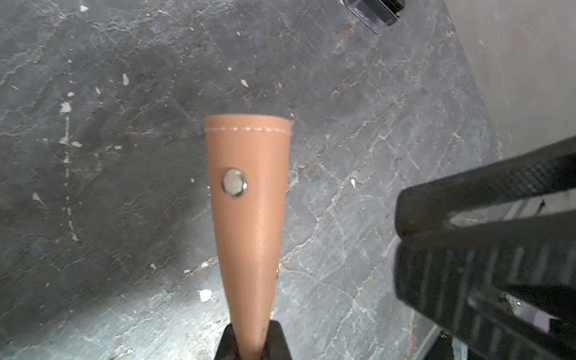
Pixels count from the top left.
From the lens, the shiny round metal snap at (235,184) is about 7.4 cm away.
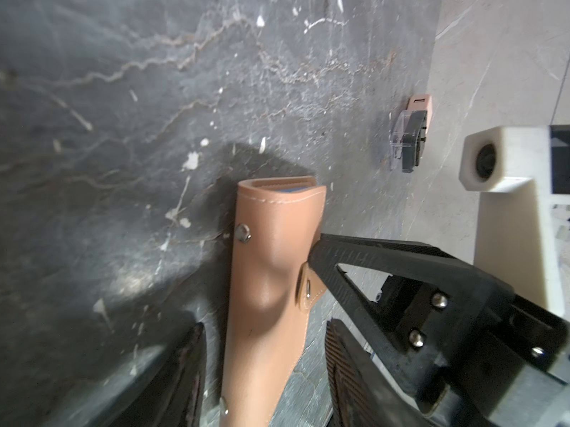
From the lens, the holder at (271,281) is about 9.1 cm away.
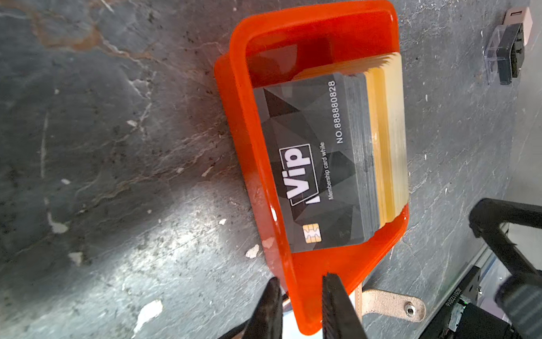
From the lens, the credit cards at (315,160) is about 12.4 cm away.
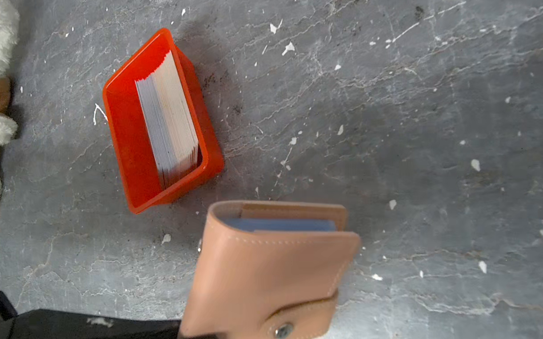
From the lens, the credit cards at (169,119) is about 24.9 cm away.
